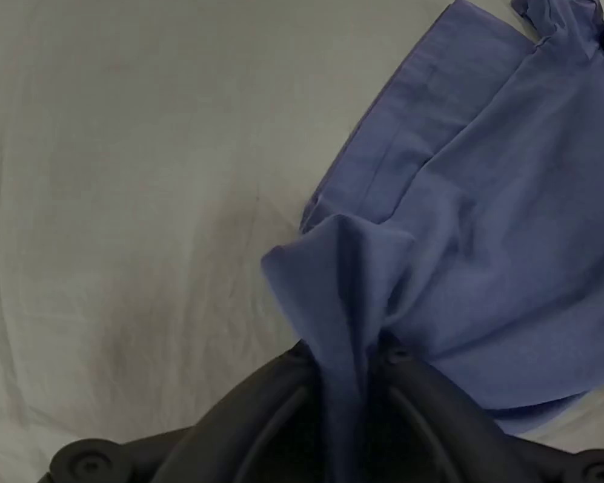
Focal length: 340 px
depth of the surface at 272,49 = 20.9 centimetres
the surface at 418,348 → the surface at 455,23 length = 27.1 centimetres
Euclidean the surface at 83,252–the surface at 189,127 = 8.5 centimetres
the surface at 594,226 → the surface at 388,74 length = 17.0 centimetres
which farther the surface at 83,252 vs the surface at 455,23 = the surface at 455,23
